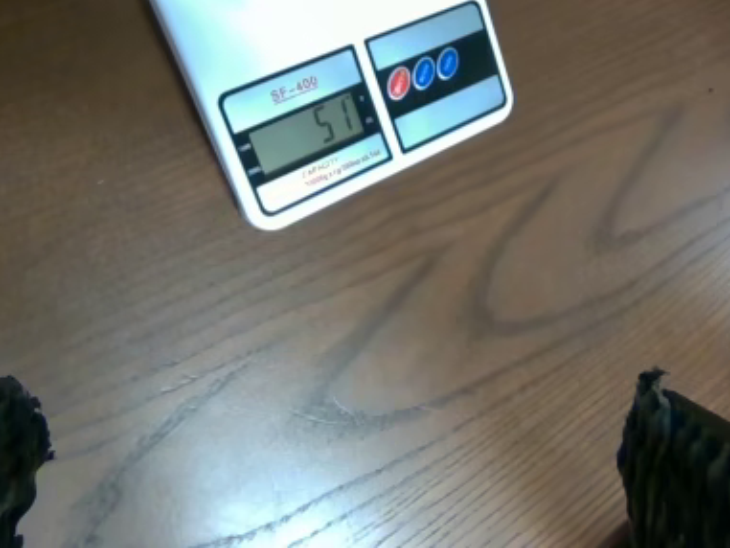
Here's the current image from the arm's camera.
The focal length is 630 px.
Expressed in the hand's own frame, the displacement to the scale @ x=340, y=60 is 0.000 metres to the right, 0.008 metres up and 0.205 metres forward.
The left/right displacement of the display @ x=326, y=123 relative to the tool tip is 0.005 metres to the left.
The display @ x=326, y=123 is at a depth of 0.276 metres.
